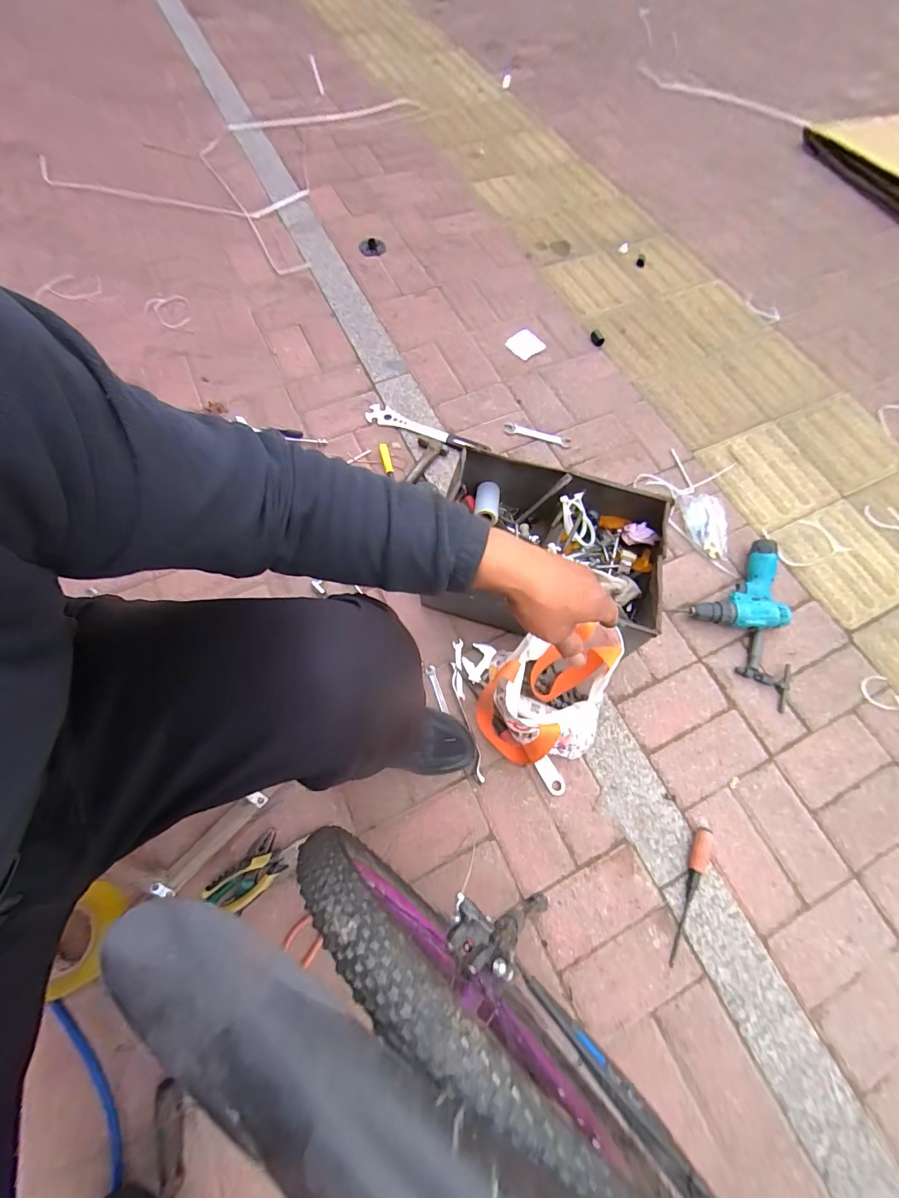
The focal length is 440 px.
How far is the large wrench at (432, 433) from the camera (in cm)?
106.1
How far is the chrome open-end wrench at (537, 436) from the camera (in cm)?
105.2
